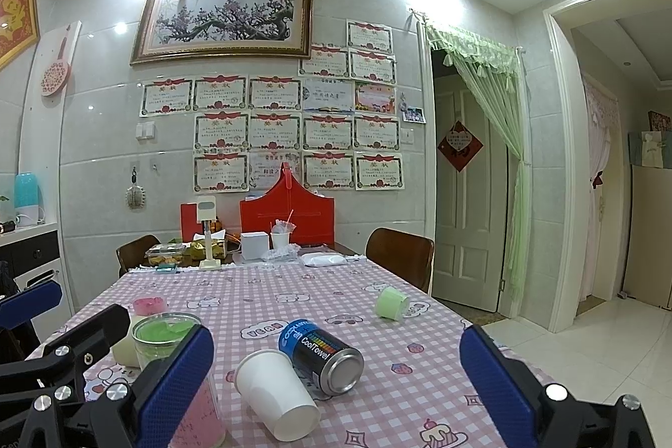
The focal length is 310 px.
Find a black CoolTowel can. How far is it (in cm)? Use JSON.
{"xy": [322, 354], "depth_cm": 34.0}
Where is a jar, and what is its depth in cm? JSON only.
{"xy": [204, 417], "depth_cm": 22.8}
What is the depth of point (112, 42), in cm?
109.3
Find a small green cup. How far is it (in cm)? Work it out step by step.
Pixel: (391, 302)
Edge pixels: (385, 318), (399, 290)
Size in pixels = sqrt((399 - 385)^2 + (318 - 290)^2) = 31 px
Physical size: about 5.8 cm
Distance from the camera = focal length * physical size / size in pixels = 310 * 5.8 / 31 = 58.0 cm
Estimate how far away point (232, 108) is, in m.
1.363
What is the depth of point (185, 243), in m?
1.204
